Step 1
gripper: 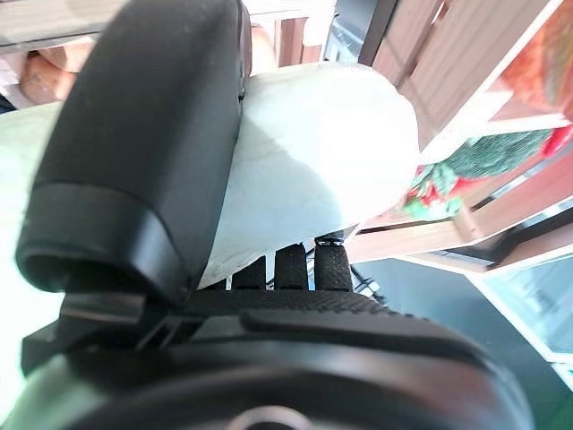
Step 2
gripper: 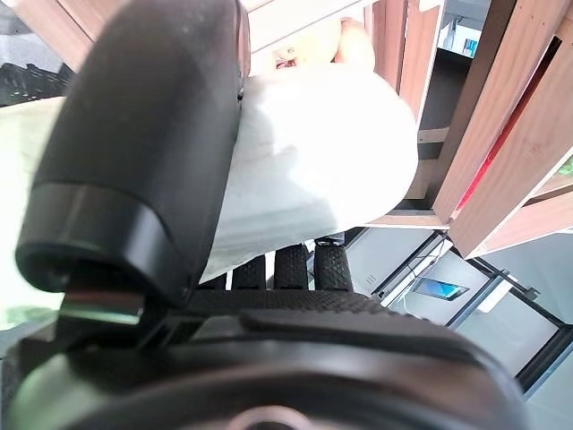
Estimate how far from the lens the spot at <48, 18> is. 9.1 inches
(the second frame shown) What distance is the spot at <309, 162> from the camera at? 3.4 inches
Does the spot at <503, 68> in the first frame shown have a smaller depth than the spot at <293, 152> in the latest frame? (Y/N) N
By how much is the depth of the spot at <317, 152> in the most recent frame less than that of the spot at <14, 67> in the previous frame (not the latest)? 6.8 inches
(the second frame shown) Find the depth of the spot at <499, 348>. 49.9 inches
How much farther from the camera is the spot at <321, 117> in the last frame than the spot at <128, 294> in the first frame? 1.5 inches
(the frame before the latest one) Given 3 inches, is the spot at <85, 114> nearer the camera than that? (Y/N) Y
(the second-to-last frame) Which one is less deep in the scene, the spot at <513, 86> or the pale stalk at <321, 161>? the pale stalk at <321, 161>
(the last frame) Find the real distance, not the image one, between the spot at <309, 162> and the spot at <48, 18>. 11.5 inches
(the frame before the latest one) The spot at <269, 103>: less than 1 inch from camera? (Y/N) N
